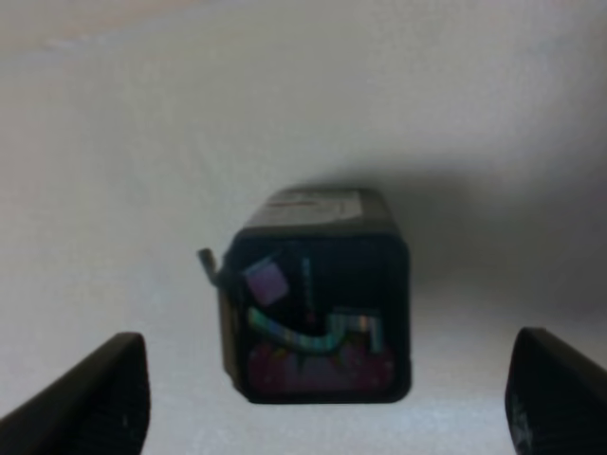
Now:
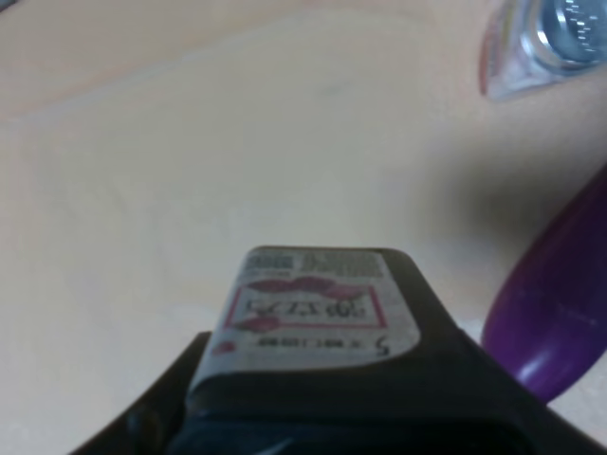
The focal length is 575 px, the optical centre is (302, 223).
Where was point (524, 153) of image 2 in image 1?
out of view
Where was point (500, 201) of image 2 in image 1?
out of view
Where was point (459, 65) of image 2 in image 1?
out of view
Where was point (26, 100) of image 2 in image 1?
out of view
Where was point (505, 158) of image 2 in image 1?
out of view
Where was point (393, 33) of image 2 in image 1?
out of view
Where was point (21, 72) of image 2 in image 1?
out of view
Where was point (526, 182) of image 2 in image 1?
out of view
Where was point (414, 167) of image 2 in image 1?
out of view
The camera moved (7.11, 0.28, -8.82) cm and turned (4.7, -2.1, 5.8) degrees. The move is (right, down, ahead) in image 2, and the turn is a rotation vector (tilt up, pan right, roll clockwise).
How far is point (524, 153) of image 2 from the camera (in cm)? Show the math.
In image 1: out of view, so can't triangulate
Depth by eye ≈ 26.4 cm
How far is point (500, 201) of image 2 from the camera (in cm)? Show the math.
In image 1: out of view, so can't triangulate
Depth by eye ≈ 26.8 cm
